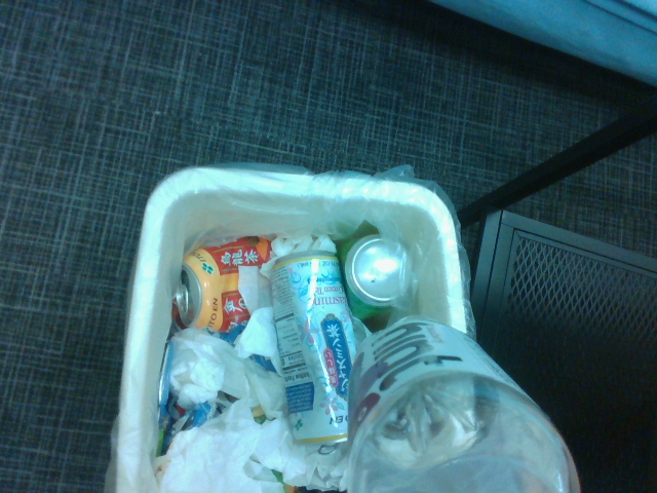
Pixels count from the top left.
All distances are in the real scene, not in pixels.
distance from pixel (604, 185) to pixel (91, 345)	65 centimetres
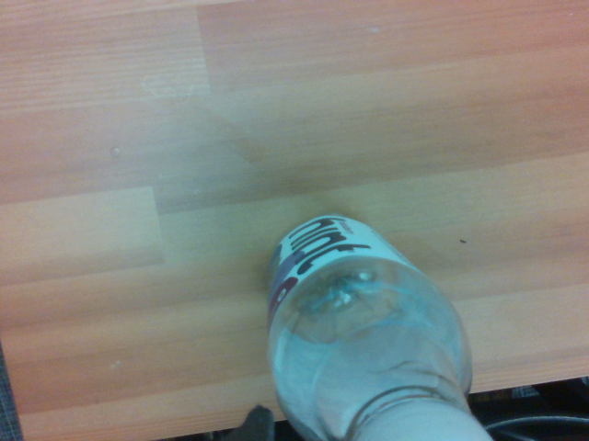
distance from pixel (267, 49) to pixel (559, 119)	16 centimetres
